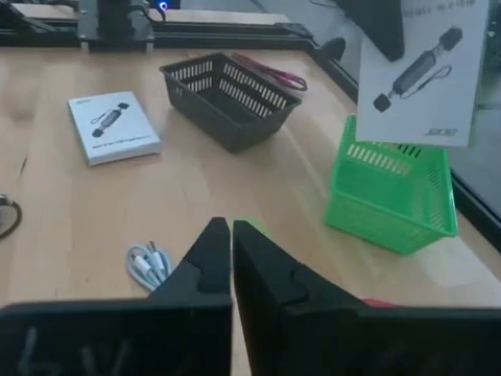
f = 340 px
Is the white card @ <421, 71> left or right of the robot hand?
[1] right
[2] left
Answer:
1
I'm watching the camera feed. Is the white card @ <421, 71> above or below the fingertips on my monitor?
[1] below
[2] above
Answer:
2
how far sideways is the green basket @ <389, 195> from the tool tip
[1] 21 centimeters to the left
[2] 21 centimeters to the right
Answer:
2
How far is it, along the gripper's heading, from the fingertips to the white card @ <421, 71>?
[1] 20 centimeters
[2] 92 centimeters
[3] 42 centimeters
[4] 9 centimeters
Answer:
1
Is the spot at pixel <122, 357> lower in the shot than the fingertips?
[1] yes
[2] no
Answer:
1
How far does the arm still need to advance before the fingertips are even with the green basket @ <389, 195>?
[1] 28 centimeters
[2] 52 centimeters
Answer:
1
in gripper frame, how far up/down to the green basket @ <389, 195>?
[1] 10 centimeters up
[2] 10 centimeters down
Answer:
2
